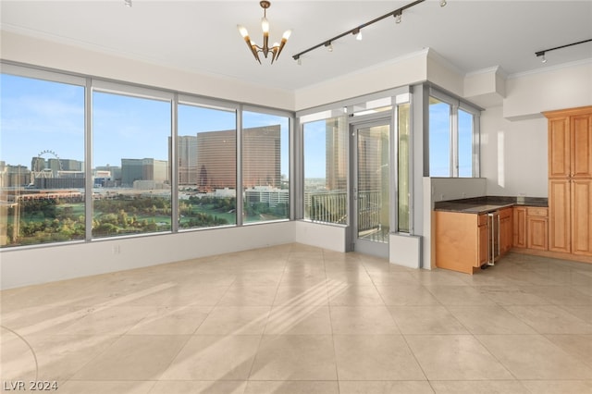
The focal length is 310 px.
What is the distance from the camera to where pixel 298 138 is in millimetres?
6773

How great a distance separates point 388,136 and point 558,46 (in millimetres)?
2552

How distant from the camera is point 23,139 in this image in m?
4.04

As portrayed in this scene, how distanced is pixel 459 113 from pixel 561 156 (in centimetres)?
174

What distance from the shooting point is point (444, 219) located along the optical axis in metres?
4.68

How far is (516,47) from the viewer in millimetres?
4422

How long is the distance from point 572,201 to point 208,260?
6.05 meters

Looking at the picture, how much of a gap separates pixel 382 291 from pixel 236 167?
3.61 meters

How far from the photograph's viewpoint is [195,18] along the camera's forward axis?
143 inches

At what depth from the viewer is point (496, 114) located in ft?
20.2

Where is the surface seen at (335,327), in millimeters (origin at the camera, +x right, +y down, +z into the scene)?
(356, 1186, 2814)

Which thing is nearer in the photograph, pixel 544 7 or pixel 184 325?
pixel 184 325

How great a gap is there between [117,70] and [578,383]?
19.5 feet

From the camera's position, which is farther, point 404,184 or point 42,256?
point 404,184

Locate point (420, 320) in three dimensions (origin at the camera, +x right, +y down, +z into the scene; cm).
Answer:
(118, 117, 295)

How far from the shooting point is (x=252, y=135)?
247 inches

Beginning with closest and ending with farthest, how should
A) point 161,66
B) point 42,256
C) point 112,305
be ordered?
point 112,305 → point 42,256 → point 161,66

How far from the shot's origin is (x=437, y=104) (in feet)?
17.3

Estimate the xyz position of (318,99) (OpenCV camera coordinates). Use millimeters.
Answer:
(451, -1942, 6184)

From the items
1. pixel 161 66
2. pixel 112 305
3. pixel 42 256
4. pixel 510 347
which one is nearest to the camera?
pixel 510 347

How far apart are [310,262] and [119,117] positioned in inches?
148

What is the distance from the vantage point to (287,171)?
22.3 feet

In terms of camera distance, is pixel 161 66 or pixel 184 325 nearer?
pixel 184 325
